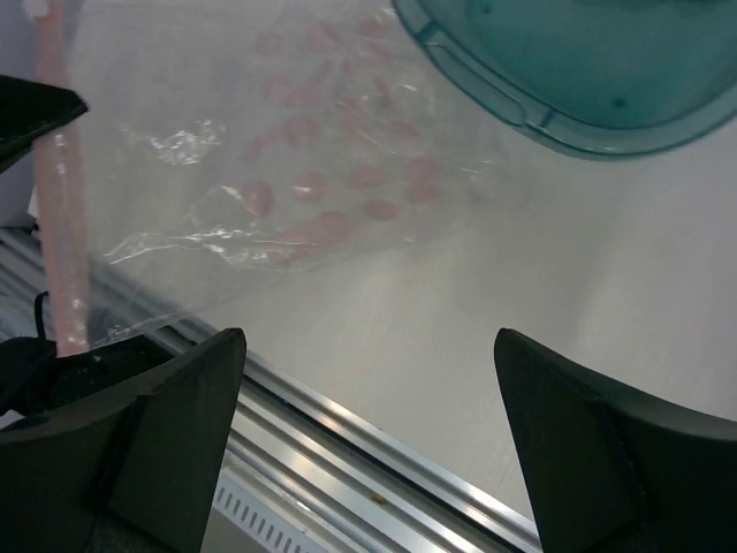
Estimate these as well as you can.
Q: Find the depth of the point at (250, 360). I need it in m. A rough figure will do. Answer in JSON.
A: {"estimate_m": 0.45}
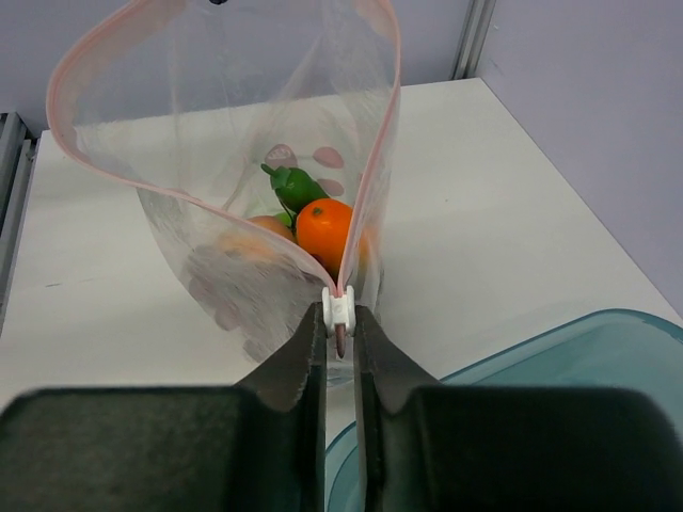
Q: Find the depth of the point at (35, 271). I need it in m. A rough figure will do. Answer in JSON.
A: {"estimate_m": 0.46}
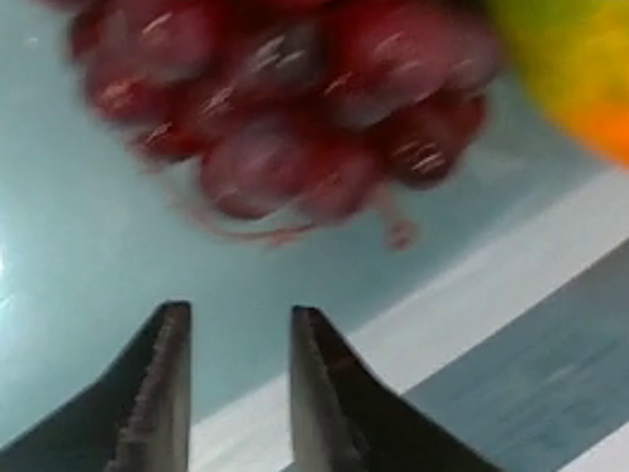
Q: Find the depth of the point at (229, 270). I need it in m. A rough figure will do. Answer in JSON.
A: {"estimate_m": 0.23}
